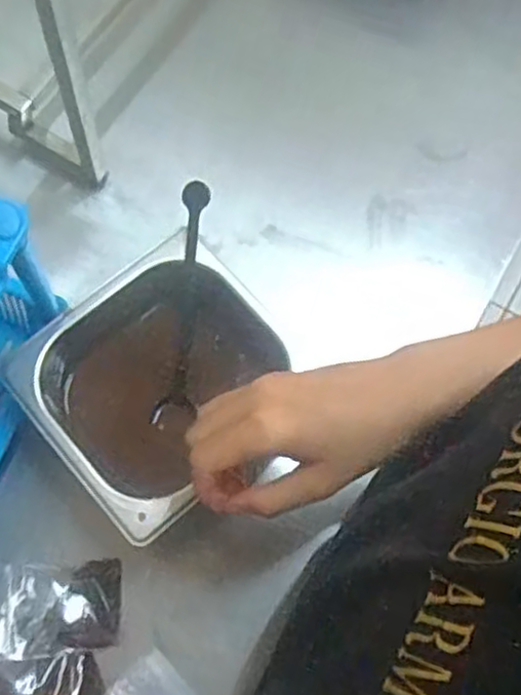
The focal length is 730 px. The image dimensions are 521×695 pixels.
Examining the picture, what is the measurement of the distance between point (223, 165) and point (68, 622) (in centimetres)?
82.2

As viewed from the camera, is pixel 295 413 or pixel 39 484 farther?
pixel 39 484

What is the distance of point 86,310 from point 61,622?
23.2 centimetres

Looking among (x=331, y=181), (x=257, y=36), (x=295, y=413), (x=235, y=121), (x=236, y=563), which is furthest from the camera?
(x=331, y=181)

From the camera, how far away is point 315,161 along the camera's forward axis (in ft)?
3.943

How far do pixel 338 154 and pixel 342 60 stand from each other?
190mm

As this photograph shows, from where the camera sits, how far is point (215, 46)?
0.985m

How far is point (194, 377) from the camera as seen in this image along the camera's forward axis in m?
0.548

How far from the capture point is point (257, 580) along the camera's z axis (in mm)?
562

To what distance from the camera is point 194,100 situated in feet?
3.448

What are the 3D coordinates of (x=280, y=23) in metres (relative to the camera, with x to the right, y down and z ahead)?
(0.024, -0.415, 0.957)

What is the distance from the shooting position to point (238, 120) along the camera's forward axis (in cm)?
110.2

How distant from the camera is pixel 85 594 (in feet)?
1.766

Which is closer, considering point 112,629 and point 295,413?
point 295,413

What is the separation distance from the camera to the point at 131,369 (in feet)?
1.767

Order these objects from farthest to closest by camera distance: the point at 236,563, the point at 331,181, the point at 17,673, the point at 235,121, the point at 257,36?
the point at 331,181, the point at 235,121, the point at 257,36, the point at 236,563, the point at 17,673

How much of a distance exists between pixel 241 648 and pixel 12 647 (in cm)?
16.9

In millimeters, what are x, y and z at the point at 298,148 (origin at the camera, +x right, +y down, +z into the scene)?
(59, -311, 1163)

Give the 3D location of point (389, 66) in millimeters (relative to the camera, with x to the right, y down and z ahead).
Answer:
(177, -389, 1043)

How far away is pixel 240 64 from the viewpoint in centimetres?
101.6

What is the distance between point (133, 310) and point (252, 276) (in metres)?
0.835

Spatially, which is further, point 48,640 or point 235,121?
point 235,121

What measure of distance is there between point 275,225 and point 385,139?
0.762 feet
